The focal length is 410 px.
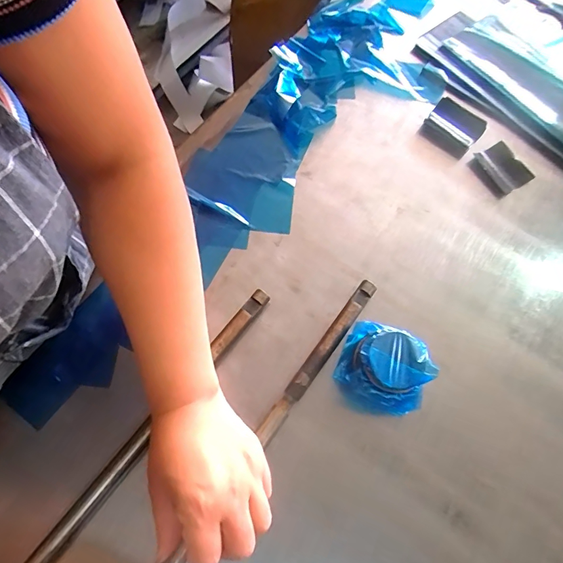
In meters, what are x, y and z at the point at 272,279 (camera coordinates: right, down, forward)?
(-0.009, -0.002, 0.427)

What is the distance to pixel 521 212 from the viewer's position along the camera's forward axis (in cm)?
46.2

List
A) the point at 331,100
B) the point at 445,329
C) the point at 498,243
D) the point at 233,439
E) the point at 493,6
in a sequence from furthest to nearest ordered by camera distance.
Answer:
1. the point at 493,6
2. the point at 331,100
3. the point at 498,243
4. the point at 445,329
5. the point at 233,439

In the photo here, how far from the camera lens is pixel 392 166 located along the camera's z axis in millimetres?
492

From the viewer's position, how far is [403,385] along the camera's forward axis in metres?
0.337

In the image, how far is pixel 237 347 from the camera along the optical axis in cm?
39.7

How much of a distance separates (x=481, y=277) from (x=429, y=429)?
0.170 meters

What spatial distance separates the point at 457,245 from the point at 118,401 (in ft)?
1.248

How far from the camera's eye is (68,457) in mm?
356

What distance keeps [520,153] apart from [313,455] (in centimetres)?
42.4

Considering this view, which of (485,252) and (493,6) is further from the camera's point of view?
(493,6)

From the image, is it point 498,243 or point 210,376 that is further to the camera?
point 498,243

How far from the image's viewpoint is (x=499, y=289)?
0.427 metres

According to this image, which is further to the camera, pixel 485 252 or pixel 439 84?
pixel 439 84

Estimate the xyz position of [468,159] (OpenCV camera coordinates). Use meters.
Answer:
(0.228, -0.149, 0.500)

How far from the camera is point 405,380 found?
0.338 meters

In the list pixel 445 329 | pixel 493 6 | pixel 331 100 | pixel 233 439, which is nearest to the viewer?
pixel 233 439

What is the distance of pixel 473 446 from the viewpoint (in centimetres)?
36.6

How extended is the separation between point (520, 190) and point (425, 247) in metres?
0.140

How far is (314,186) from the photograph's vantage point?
0.477 meters

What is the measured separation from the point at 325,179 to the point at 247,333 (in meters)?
0.205

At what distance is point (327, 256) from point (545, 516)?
29.7 centimetres

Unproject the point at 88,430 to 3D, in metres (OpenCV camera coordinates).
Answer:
(-0.172, 0.133, 0.366)
